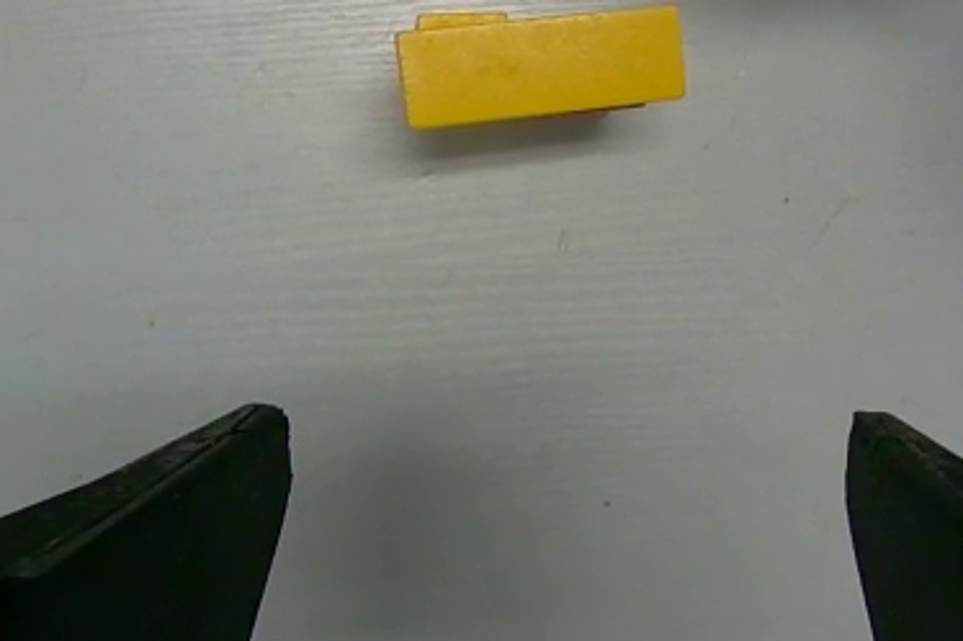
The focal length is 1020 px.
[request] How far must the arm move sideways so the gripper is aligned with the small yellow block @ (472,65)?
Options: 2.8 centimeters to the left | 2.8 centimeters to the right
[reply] 2.8 centimeters to the left
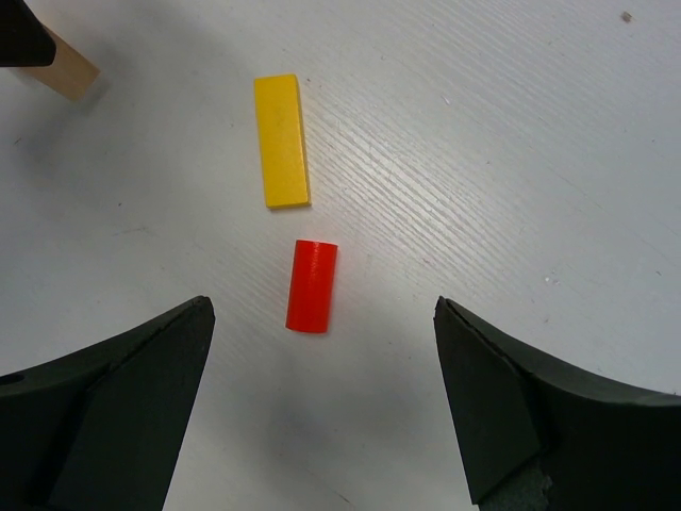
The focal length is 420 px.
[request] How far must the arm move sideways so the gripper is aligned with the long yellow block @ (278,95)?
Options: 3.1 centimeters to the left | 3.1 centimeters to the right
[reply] 3.1 centimeters to the left
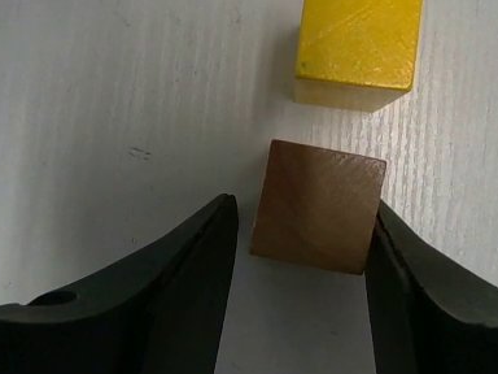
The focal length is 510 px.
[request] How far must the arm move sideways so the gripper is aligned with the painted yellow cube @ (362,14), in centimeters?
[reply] 1.5 centimeters to the right
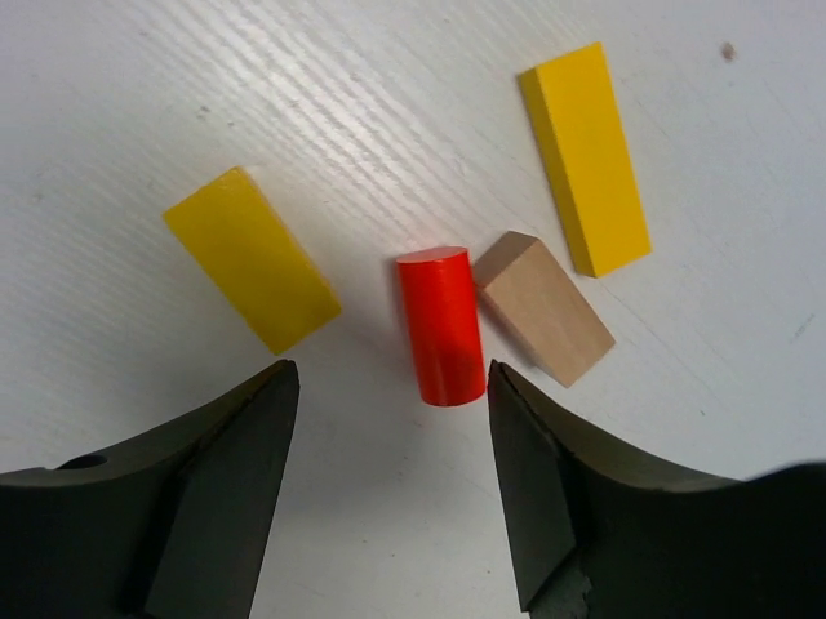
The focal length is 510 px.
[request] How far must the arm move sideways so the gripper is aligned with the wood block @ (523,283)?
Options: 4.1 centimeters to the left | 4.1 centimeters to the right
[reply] 4.1 centimeters to the right
